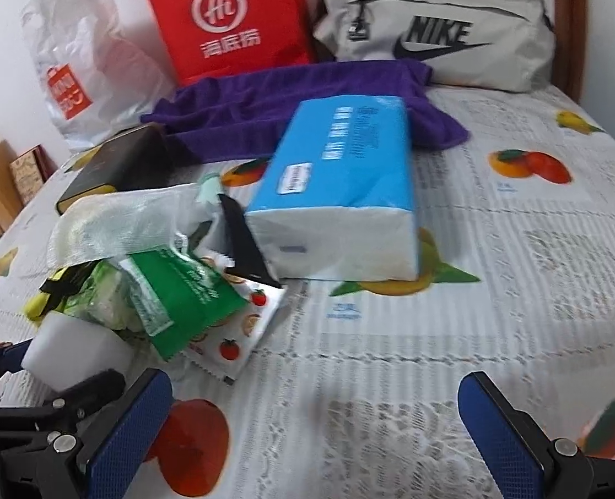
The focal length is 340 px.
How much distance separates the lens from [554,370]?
13.1 centimetres

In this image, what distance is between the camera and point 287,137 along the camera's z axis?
0.230m

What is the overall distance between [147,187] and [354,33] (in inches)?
13.72

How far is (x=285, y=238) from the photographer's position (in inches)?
7.34

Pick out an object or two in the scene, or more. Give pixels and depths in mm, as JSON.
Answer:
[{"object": "fruit-print tablecloth", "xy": [501, 242], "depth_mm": 199}]

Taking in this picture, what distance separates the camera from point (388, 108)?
0.233m

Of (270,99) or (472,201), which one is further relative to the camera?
(270,99)

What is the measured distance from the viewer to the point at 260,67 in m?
0.486

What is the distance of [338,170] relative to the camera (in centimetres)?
18.2

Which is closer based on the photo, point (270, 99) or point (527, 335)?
point (527, 335)

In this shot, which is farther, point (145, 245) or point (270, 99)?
point (270, 99)

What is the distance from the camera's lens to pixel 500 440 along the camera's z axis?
70 millimetres

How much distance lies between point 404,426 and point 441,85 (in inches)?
17.64

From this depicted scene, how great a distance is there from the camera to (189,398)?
16.3 cm

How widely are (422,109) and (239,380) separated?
0.269 meters

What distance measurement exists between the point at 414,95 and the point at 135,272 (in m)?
0.314

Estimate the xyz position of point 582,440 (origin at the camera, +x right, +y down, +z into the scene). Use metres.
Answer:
(0.130, 0.087, 0.100)

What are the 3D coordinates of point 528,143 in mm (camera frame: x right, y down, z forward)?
(222, -112, 280)
